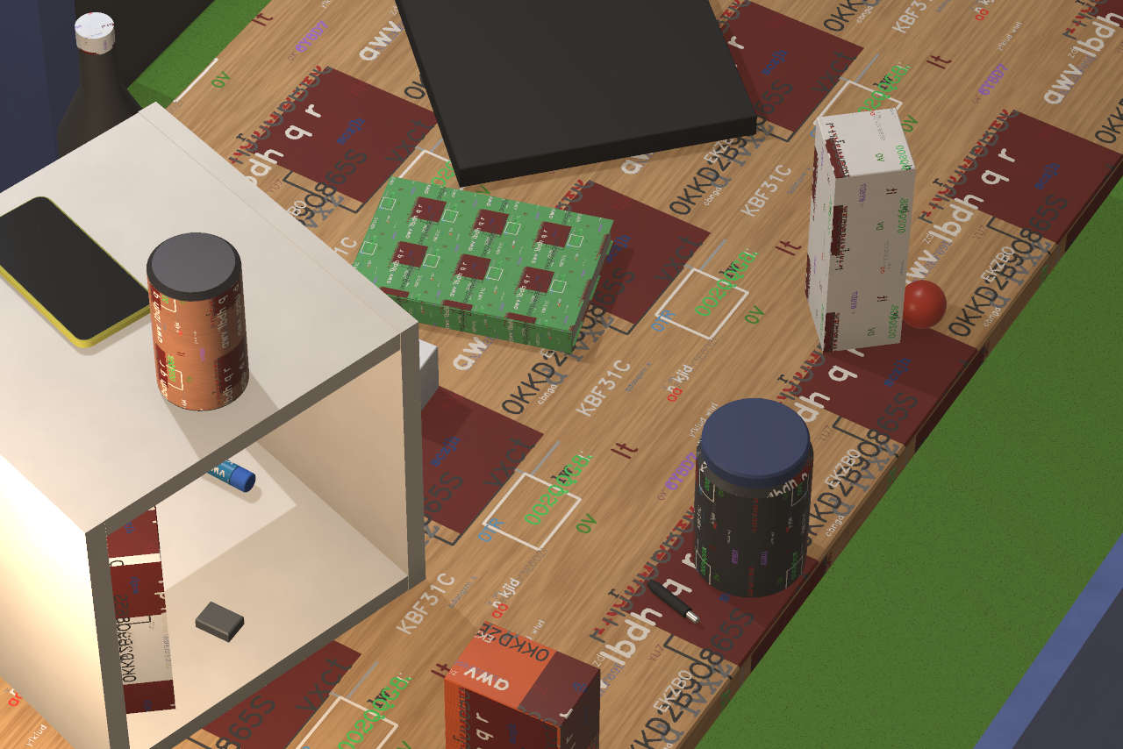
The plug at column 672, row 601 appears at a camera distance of 3.3 m.
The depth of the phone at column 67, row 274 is 3.2 m.
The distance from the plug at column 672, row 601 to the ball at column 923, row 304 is 0.4 m.
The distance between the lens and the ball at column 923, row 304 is 3.5 m.
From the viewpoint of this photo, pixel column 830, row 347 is 3.5 m away.
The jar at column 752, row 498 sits 3.3 m from the camera.
